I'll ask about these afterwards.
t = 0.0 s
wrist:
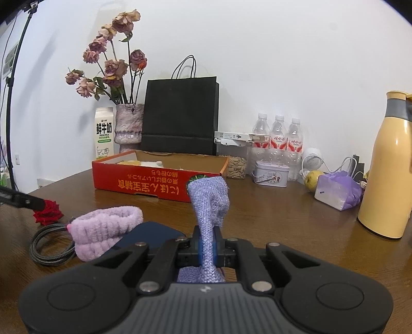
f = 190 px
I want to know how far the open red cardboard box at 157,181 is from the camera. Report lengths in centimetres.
39.5
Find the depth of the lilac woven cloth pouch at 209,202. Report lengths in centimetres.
13.6
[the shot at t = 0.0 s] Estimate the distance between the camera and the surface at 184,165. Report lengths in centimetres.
60.7
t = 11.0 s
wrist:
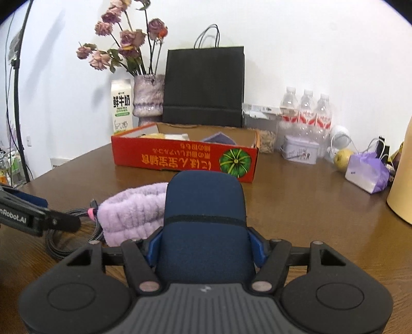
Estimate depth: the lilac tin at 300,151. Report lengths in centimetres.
49.5
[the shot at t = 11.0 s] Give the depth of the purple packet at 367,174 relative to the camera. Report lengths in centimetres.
34.2
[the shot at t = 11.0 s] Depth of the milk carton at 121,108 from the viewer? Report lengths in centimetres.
56.0
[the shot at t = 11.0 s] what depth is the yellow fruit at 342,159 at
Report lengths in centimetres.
42.9
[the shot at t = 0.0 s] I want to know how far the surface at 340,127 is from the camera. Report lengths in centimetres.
58.0
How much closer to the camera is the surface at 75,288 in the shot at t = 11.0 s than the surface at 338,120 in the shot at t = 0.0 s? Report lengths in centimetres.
52.9
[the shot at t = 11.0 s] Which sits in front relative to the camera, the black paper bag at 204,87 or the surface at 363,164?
surface at 363,164
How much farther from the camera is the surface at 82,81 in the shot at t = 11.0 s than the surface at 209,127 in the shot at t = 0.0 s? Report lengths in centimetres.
14.5
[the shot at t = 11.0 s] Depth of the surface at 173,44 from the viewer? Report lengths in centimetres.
56.6
